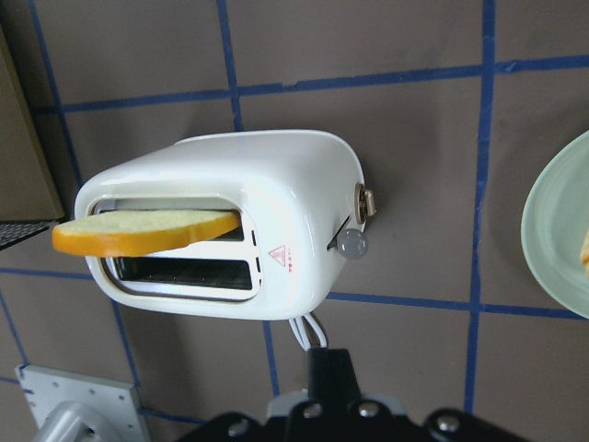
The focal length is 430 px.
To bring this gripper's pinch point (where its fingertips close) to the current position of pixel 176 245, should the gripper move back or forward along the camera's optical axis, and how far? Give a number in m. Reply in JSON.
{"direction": "forward", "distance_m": 0.111}

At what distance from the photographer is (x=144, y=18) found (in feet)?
1.484

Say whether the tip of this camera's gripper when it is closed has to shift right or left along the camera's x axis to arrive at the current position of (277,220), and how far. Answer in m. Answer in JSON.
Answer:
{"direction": "left", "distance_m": 0.027}

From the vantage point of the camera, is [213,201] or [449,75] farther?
[449,75]

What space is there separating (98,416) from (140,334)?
0.203 m

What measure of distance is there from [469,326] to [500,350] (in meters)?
0.042

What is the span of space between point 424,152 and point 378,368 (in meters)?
0.271

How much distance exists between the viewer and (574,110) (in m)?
0.360

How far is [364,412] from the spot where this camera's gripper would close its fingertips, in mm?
50

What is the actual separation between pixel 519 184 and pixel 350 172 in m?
0.158

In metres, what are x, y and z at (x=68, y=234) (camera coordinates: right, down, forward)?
(-0.147, 0.010, 0.270)

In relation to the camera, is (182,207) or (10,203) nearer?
(182,207)

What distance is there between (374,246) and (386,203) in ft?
0.171

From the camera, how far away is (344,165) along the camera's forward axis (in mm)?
387

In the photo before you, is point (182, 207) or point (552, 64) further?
point (552, 64)

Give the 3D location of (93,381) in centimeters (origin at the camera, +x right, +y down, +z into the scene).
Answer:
(-33.8, 26.8, 69.4)

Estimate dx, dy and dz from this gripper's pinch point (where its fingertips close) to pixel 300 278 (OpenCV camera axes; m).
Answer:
(-0.010, -0.016, 0.151)

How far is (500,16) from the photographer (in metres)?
0.353

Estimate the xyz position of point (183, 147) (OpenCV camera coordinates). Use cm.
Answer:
(-11.4, -6.9, 41.7)

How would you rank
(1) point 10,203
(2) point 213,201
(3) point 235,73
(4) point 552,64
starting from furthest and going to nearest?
(1) point 10,203, (3) point 235,73, (4) point 552,64, (2) point 213,201

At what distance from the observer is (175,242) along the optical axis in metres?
0.270

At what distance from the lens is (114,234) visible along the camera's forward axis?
0.858 ft

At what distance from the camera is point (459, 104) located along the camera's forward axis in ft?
1.269

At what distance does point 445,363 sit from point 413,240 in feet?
0.511

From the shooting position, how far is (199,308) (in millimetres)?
353

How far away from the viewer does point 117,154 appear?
528 millimetres

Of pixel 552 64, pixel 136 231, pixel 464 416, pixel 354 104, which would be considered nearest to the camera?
pixel 464 416
